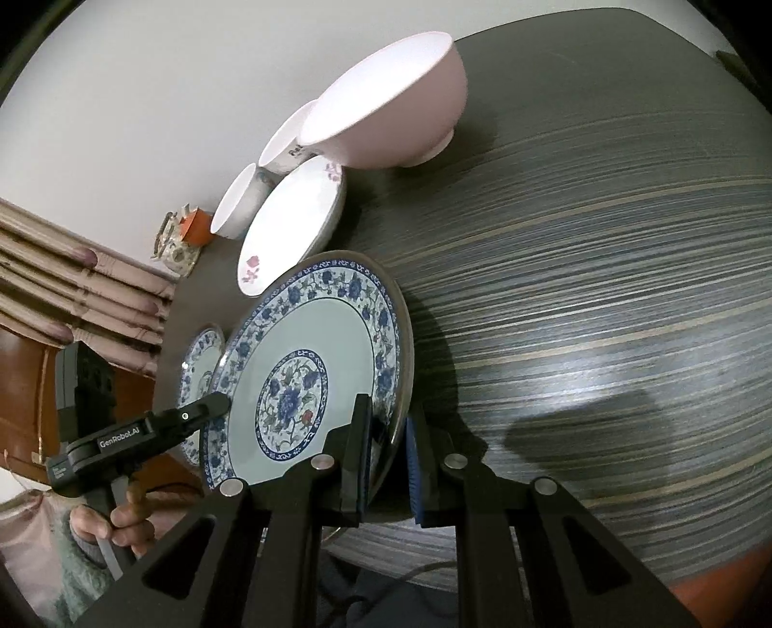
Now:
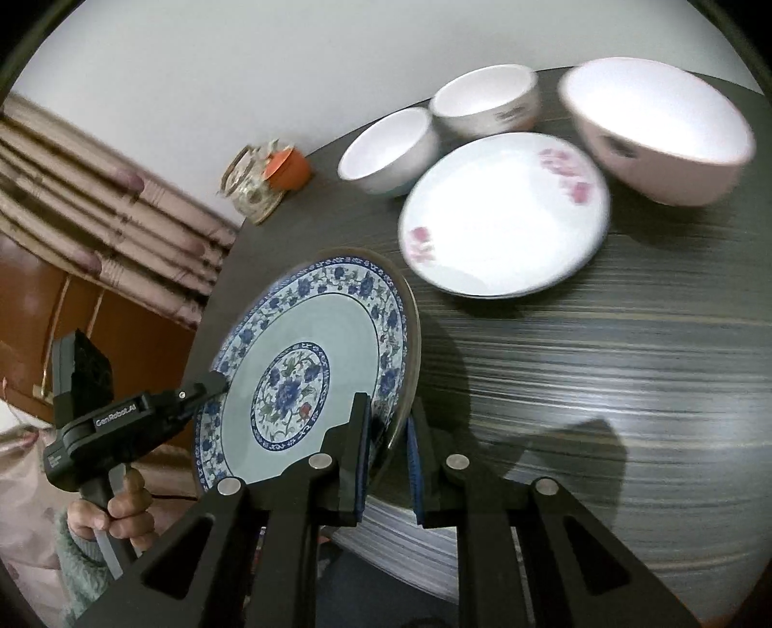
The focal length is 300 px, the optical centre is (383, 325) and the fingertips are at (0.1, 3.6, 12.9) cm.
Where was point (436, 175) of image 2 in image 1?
[262, 213]
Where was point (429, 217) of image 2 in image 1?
[257, 246]
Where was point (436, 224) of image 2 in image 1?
[263, 251]
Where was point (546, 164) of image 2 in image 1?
[330, 176]
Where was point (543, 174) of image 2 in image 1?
[330, 183]
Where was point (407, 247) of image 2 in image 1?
[244, 273]
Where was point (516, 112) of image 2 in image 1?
[300, 147]
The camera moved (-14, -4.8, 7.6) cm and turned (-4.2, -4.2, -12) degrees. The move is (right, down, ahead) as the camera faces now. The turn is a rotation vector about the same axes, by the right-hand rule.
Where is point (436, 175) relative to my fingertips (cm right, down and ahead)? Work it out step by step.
In image 1: (262, 213)
Lens distortion: too large to triangulate
Depth: about 25.0 cm
Right of the camera: about 4.9 cm
Down from the camera: about -13.9 cm
Offset = (right, down, depth) - fingertips = (4.9, -13.9, 25.0) - (0.1, 3.6, 12.9) = (4.8, -17.5, 12.1) cm
Between the fingers? no
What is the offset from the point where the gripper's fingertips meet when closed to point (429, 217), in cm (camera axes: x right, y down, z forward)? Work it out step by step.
In image 1: (257, 246)
Lens distortion: too large to triangulate
Depth: about 25.0 cm
Right of the camera: about 4.0 cm
Down from the camera: about -9.6 cm
Offset = (right, down, depth) - fingertips = (4.0, -9.6, 25.0) - (0.1, 3.6, 12.9) = (3.9, -13.2, 12.1) cm
Between the fingers? no
